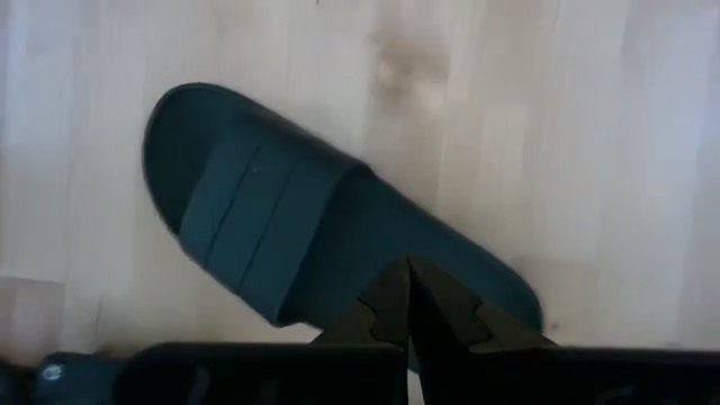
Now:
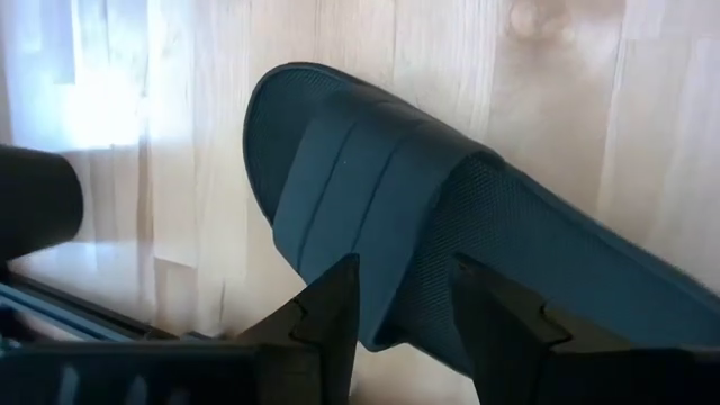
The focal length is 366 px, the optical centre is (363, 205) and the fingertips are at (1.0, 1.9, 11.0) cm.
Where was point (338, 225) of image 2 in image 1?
[249, 222]
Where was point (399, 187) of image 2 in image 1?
[303, 189]
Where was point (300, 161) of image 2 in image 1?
[213, 167]
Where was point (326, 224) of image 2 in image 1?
[238, 221]
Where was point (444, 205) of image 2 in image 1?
[333, 206]
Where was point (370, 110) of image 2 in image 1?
[275, 129]
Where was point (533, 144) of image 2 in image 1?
[394, 163]
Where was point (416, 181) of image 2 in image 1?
[316, 185]
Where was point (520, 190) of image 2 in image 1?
[386, 196]
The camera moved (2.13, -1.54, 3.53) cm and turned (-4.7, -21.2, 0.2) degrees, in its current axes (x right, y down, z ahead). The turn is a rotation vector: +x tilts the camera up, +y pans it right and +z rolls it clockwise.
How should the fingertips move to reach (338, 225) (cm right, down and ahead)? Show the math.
In image 1: (249, 222)
Lens distortion: small
Without the rotation = (249, 222) rotated by (4.7, 21.2, -0.2) degrees = (388, 192)
Disparity in x = 388 - 338 = 50 px
Pixels from centre = 388 - 363 = 25 px
Depth = (focal length · move right - pixels from centre · move ahead) / disparity = (366 · 2.13 - 25 · 3.53) / 50 = (779.58 - 88.25) / 50 = 691.33 / 50 = 13.8 cm
Right of the camera = (x - centre x) · depth / focal length = (338 - 363) · 13.8 / 366 = -0.9 cm
Down from the camera = (y - centre y) · depth / focal length = (225 - 205) · 13.8 / 366 = 0.8 cm
Offset = (right, down, depth) - fingertips = (-0.9, 0.8, 13.8) - (1.0, 1.9, 11.0) = (-1.9, -1.1, 2.8) cm
Is that point where the fingertips would close? no
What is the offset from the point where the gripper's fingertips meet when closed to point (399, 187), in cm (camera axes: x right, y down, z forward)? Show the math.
In image 1: (303, 189)
Lens distortion: small
Without the rotation = (303, 189) rotated by (4.7, 21.2, -0.2) degrees = (440, 158)
Disparity in x = 440 - 399 = 41 px
Pixels from centre = 440 - 363 = 77 px
Depth = (focal length · move right - pixels from centre · move ahead) / disparity = (366 · 2.13 - 77 · 3.53) / 41 = (779.58 - 271.81) / 41 = 507.77 / 41 = 12.4 cm
Right of the camera = (x - centre x) · depth / focal length = (399 - 363) · 12.4 / 366 = 1.2 cm
Down from the camera = (y - centre y) · depth / focal length = (187 - 205) · 12.4 / 366 = -0.6 cm
Offset = (right, down, depth) - fingertips = (1.2, -0.6, 12.4) - (1.0, 1.9, 11.0) = (0.2, -2.5, 1.4) cm
Is that point where the fingertips would close? no
